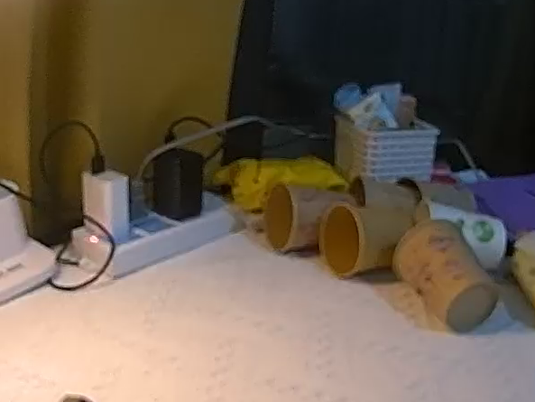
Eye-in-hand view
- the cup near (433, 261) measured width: 0.060 m
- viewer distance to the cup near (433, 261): 0.477 m
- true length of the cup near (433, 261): 0.107 m
